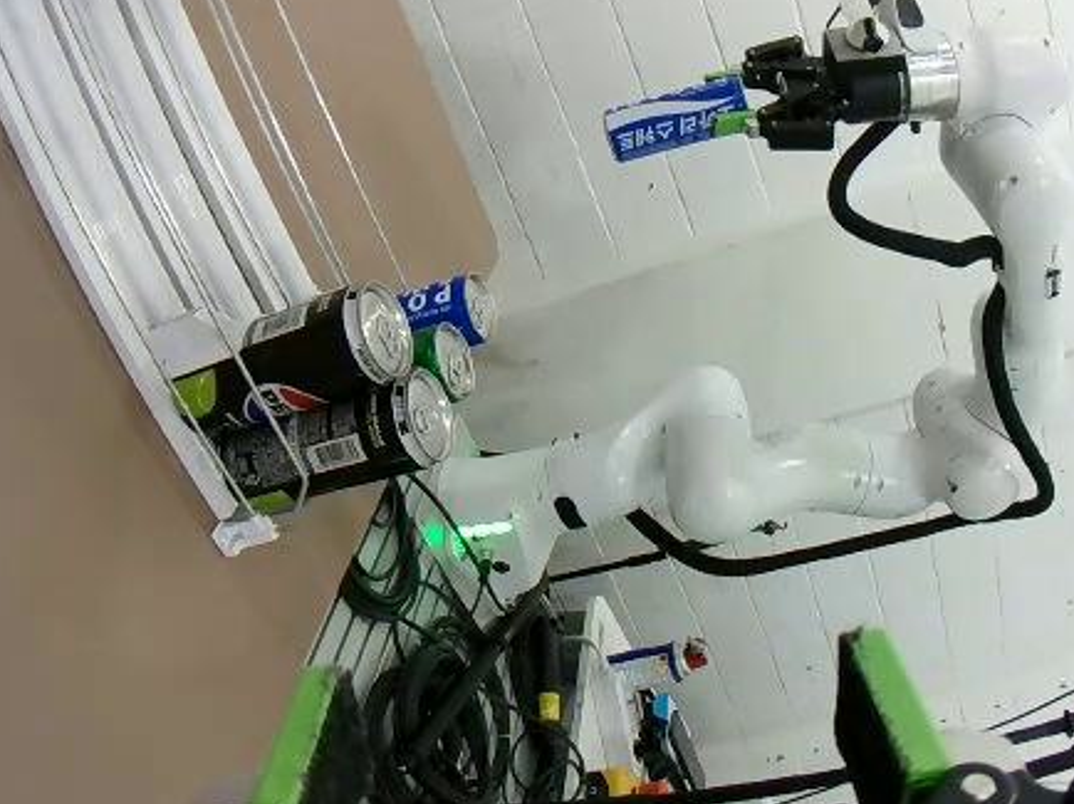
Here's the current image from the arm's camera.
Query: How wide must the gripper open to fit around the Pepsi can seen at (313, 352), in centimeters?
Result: Probably around 5.4 centimeters.
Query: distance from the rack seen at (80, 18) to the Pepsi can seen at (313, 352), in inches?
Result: Roughly 10.5 inches.
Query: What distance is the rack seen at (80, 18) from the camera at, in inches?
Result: I'd estimate 17.3 inches.
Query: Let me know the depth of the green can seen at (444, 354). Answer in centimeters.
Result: That's 54.2 centimeters.
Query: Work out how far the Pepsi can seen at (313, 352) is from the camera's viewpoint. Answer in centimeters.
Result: The depth is 43.9 centimeters.
